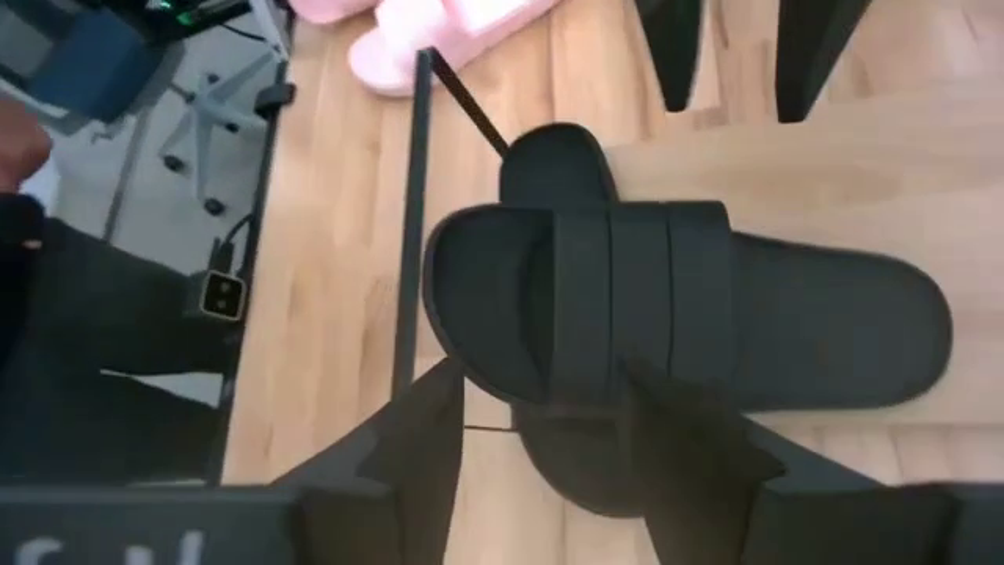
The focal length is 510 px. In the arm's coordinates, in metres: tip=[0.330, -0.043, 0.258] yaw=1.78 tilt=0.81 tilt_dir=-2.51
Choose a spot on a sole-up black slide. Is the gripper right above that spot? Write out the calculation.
Sole-up black slide: pixel (800, 327)
Going straight down, the gripper lands at: (669, 442)
Gap right in the image: about 0.074 m
Gap up in the image: about 0.045 m
Image right, in the arm's axes = (cos(yaw), sin(yaw)) = (cos(1.78), sin(1.78)) = (-0.208, 0.978)
Image up, in the arm's axes = (-sin(yaw), cos(yaw)) = (-0.978, -0.208)
Move = gap right * image right + gap up * image up = 0.074 * (-0.208, 0.978) + 0.045 * (-0.978, -0.208) = (-0.059, 0.063) m
Goal = tip + move = (0.330, -0.043) + (-0.059, 0.063) = (0.271, 0.020) m
Length of the move = sqrt((-0.059)^2 + 0.063^2) = 0.086 m
Lined up (within 0.02 m)? 0.086 >= 0.02, so no
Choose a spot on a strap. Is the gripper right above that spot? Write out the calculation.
Strap: pixel (581, 358)
Going straight down, the gripper lands at: (669, 442)
Gap right in the image: about -0.018 m
Gap up in the image: about 0.026 m
Image right, in the arm's axes = (cos(yaw), sin(yaw)) = (cos(1.78), sin(1.78)) = (-0.208, 0.978)
Image up, in the arm's axes = (-sin(yaw), cos(yaw)) = (-0.978, -0.208)
Move = gap right * image right + gap up * image up = -0.018 * (-0.208, 0.978) + 0.026 * (-0.978, -0.208) = (-0.022, -0.023) m
Goal = tip + move = (0.330, -0.043) + (-0.022, -0.023) = (0.308, -0.066) m
Length of the move = sqrt((-0.022)^2 + (-0.023)^2) = 0.032 m
Lined up (within 0.02 m)? 0.032 >= 0.02, so no
